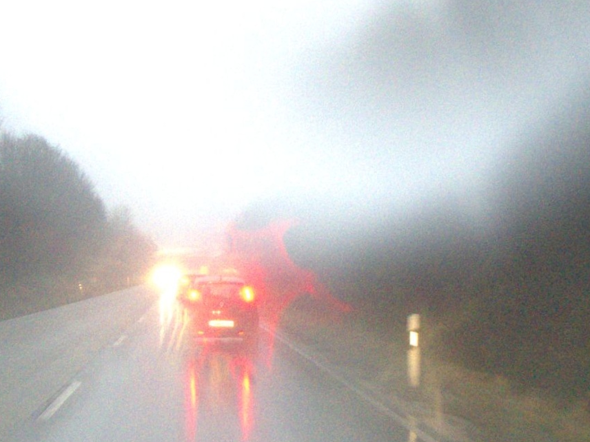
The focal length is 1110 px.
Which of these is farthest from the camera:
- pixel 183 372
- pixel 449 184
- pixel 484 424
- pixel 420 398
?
pixel 449 184

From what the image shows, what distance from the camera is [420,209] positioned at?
1456 inches

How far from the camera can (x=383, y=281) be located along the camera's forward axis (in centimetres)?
1559

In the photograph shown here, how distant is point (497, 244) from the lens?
1029 inches

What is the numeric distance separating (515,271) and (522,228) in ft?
4.07

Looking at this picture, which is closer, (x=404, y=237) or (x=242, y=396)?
(x=242, y=396)

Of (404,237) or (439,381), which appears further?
(404,237)

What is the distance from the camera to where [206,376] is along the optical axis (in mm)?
22721

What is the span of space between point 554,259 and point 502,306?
83.6 inches

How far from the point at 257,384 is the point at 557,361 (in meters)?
5.91

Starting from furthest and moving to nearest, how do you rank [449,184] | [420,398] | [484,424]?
[449,184] → [420,398] → [484,424]

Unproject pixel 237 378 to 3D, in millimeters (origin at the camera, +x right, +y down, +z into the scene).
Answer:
(-1184, 3081, 22719)

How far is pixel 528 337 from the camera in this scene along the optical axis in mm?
24552

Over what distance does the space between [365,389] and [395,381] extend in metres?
0.69

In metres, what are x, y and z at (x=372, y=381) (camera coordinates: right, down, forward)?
(1.14, 2.26, 16.51)

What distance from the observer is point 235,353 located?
2287 cm

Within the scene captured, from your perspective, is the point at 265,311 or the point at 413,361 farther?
the point at 265,311

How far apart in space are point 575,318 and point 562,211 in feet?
13.3

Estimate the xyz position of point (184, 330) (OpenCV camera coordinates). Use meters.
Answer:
(-2.27, 2.14, 22.66)

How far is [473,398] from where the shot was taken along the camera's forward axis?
13.4 meters

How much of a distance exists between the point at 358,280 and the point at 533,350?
11.1 metres

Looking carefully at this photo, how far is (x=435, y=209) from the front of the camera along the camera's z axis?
122 feet

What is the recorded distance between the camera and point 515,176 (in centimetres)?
3194
